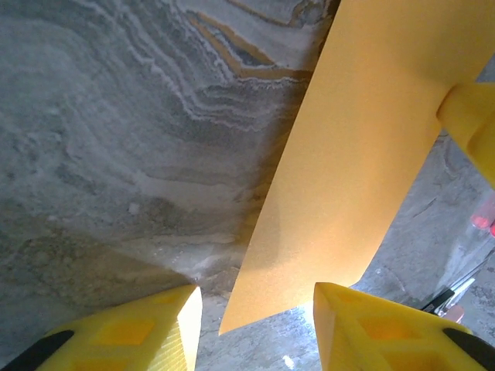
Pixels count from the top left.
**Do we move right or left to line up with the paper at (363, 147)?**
Right

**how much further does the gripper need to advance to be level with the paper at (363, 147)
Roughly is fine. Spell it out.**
Three centimetres

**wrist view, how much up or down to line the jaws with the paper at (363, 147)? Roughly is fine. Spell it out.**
Four centimetres up

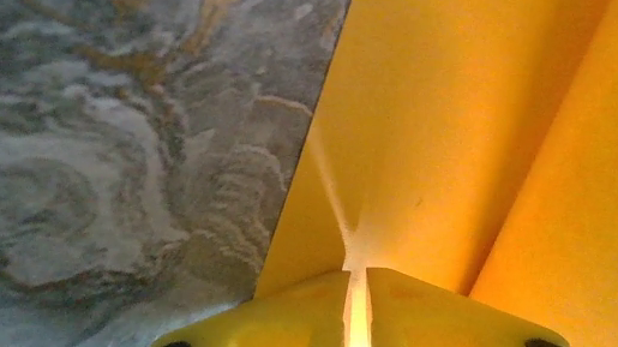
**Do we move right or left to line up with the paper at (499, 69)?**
Right

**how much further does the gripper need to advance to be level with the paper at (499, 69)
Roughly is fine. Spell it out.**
One centimetre

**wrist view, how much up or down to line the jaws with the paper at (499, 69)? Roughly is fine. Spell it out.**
Four centimetres up

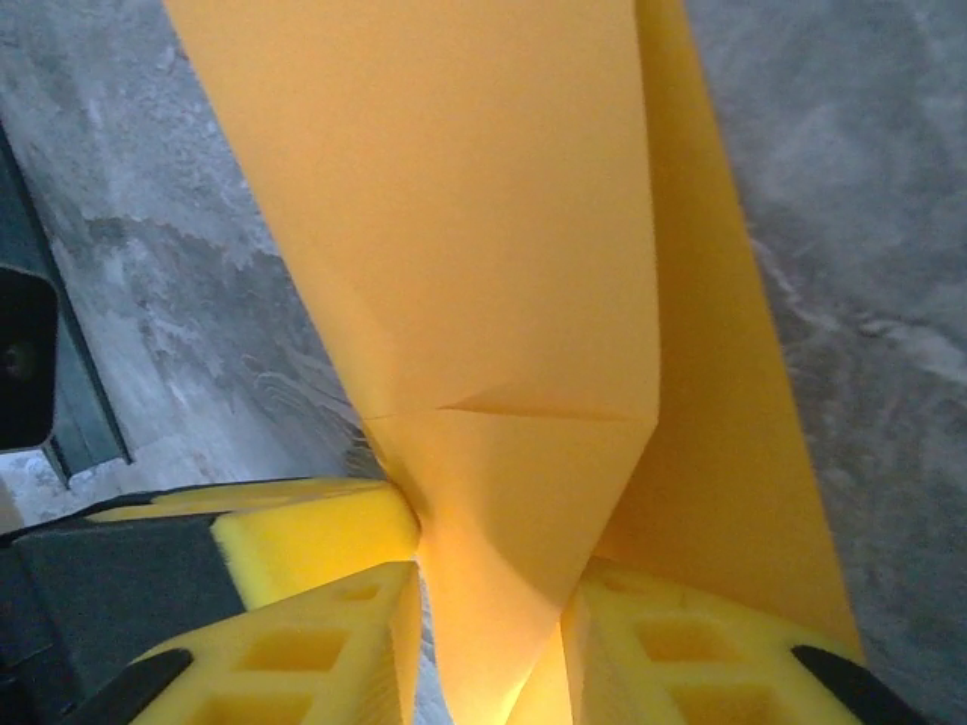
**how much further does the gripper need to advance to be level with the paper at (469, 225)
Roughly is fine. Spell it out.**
Two centimetres

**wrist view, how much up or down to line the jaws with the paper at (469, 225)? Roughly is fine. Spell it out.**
Five centimetres up

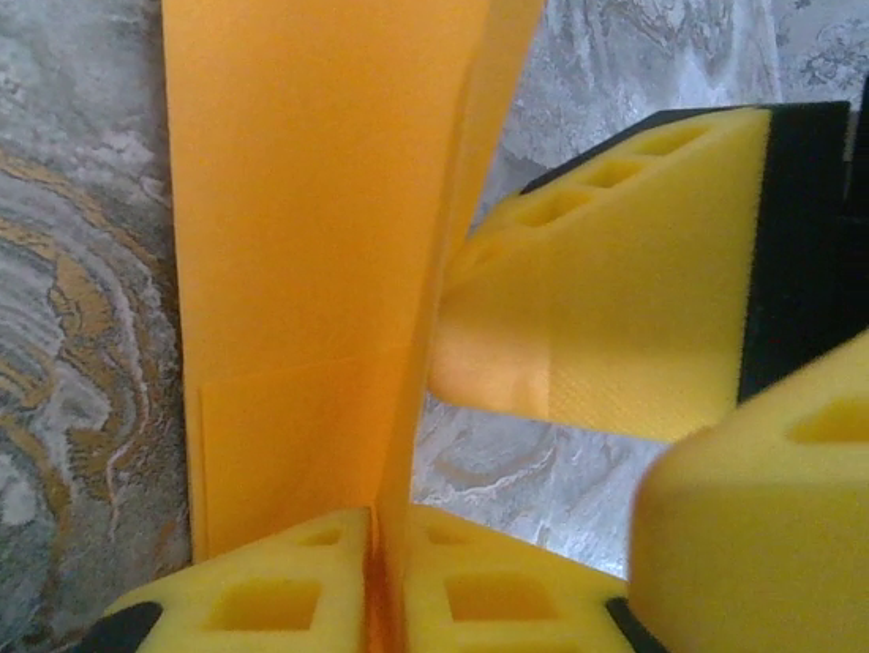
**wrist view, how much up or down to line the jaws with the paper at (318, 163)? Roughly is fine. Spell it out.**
Five centimetres up

